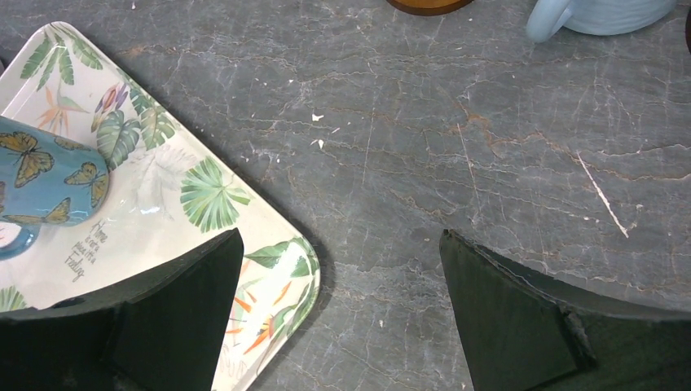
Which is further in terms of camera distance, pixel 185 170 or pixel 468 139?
pixel 185 170

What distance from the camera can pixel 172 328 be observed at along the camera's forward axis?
89 millimetres

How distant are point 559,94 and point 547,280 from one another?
23.5cm

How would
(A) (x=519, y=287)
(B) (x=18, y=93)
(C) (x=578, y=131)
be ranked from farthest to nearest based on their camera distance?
(B) (x=18, y=93) → (C) (x=578, y=131) → (A) (x=519, y=287)

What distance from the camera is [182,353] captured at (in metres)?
0.094

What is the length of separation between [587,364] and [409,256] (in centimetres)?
21.9

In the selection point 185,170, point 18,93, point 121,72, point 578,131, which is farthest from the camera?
point 18,93

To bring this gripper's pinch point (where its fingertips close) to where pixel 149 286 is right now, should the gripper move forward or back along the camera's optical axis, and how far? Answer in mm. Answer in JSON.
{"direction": "back", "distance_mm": 64}

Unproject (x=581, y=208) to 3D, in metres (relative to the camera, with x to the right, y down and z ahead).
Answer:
(0.173, 0.008, 0.255)

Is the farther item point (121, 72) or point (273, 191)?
point (121, 72)

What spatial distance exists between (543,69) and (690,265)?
169mm

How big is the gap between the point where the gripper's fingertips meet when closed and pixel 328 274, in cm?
15.1

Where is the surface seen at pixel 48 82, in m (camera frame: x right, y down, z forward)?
(-0.339, -0.131, 0.401)

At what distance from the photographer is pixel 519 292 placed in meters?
0.083

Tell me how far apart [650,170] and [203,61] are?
0.396 meters

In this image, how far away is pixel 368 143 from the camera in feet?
0.988

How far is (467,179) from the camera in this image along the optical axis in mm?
277

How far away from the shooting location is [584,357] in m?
0.061

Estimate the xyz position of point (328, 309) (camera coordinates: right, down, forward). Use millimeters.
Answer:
(-12, 92, 288)

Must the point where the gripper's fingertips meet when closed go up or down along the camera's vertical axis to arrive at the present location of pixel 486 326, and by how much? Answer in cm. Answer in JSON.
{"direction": "down", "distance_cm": 2.2}

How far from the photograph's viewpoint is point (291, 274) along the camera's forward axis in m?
0.295

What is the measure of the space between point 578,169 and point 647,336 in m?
0.251

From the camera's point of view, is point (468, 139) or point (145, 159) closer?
point (468, 139)

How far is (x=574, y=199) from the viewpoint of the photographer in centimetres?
25.7

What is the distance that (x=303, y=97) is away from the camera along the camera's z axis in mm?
323

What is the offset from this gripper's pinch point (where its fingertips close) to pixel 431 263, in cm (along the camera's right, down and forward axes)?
(7.0, 3.5, 12.5)

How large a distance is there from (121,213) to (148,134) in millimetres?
82
